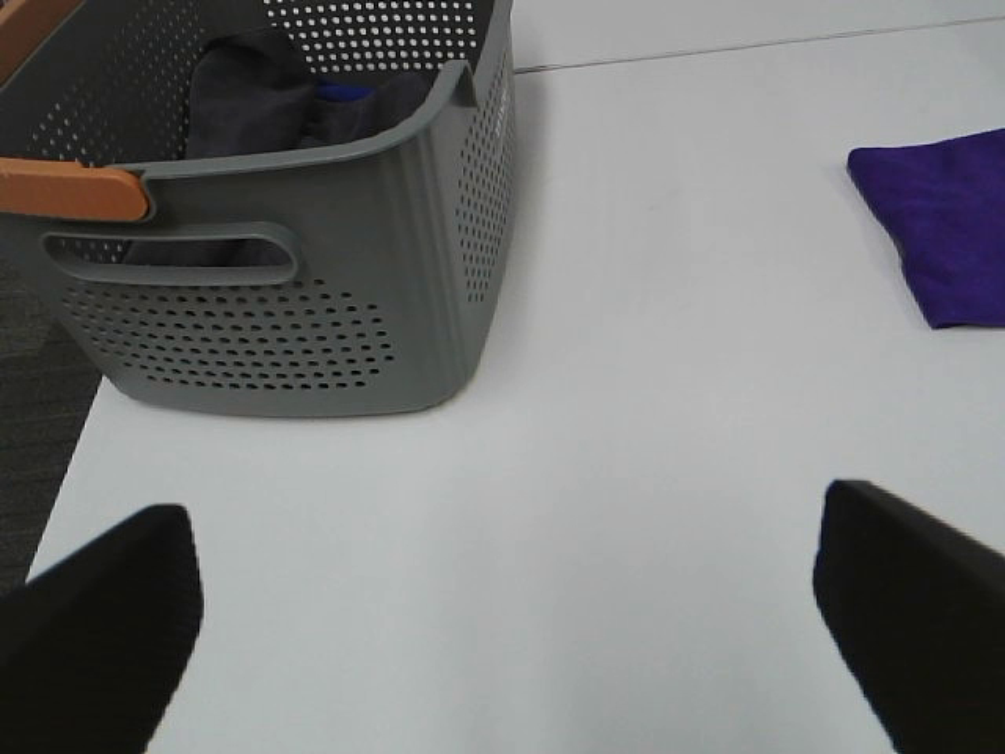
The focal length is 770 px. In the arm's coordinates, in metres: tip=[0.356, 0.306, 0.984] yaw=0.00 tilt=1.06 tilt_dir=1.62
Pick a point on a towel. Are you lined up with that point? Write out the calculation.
Towel: at (942, 220)
Going straight down, the gripper lands: below the picture
Offset right in the picture ≈ 0.249 m
Offset up in the picture ≈ 0.295 m
Picture right, in the arm's axes = (cos(yaw), sin(yaw)) = (cos(0.00), sin(0.00)) = (1.000, 0.000)
Picture up, in the arm's axes = (-sin(yaw), cos(yaw)) = (0.000, 1.000)
Move = offset right × picture right + offset up × picture up = 0.249 × (1.000, 0.000) + 0.295 × (0.000, 1.000) = (0.249, 0.295) m
Goal = tip + move = (0.356, 0.306) + (0.249, 0.295) = (0.605, 0.601) m
Length of the move = √(0.249² + 0.295²) = 0.386 m
Lined up (within 0.02 m)? 0.386 ≥ 0.02, so no
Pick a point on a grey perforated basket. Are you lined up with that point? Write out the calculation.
Grey perforated basket: at (316, 283)
Going straight down, the gripper lands: below the picture
Offset right in the picture ≈ -0.086 m
Offset up in the picture ≈ 0.180 m
Picture right, in the arm's axes = (cos(yaw), sin(yaw)) = (cos(0.00), sin(0.00)) = (1.000, 0.000)
Picture up, in the arm's axes = (-sin(yaw), cos(yaw)) = (0.000, 1.000)
Move = offset right × picture right + offset up × picture up = -0.086 × (1.000, 0.000) + 0.180 × (0.000, 1.000) = (-0.086, 0.180) m
Goal = tip + move = (0.356, 0.306) + (-0.086, 0.180) = (0.270, 0.486) m
Length of the move = √((-0.086)² + 0.180²) = 0.199 m
Lined up (within 0.02 m)? 0.199 ≥ 0.02, so no
